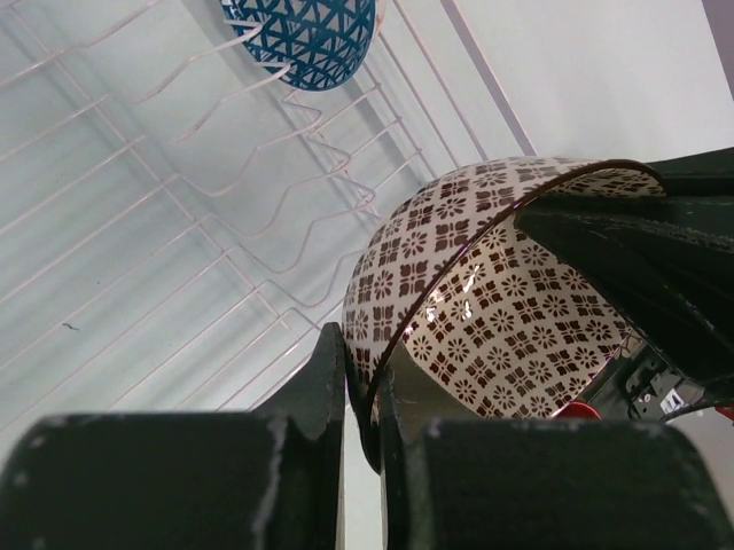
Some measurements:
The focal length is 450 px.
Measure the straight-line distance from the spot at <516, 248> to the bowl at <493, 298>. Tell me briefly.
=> 22 millimetres or so.
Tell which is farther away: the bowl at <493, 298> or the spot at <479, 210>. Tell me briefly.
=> Looks like the bowl at <493, 298>.
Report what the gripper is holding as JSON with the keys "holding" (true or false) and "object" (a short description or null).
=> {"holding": true, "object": "beige bowl with brown floral pattern"}
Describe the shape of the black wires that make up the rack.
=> The rack's wires are white, not black, and they are thin rods, some straight and some bent into wavy shapes.
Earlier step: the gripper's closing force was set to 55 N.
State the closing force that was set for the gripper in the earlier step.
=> 55 N
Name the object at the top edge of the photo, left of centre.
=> A blue and white patterned bowl
